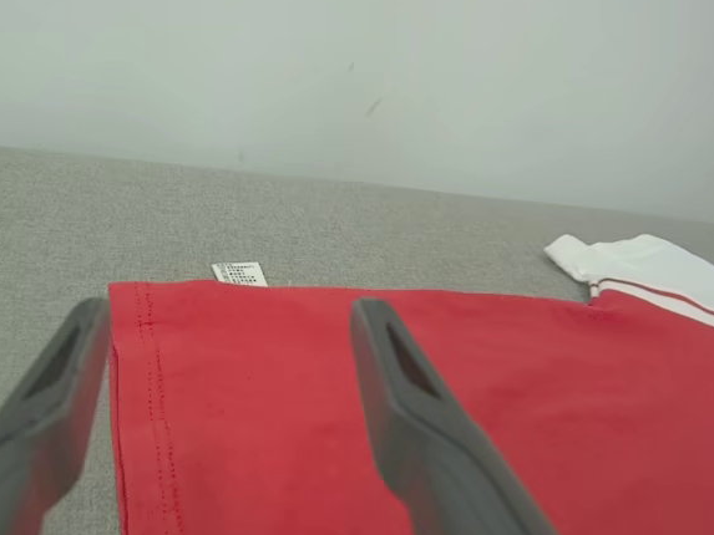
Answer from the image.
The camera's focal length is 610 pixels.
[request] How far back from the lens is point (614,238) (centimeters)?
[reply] 46.4 centimeters.
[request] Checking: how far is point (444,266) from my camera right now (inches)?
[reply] 14.1 inches.
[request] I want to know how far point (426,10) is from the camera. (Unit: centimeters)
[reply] 54.4 centimeters.
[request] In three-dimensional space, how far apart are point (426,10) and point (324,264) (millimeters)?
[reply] 320 millimeters.
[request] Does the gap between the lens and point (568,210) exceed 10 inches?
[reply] Yep.
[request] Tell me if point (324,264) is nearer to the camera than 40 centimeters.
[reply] Yep.
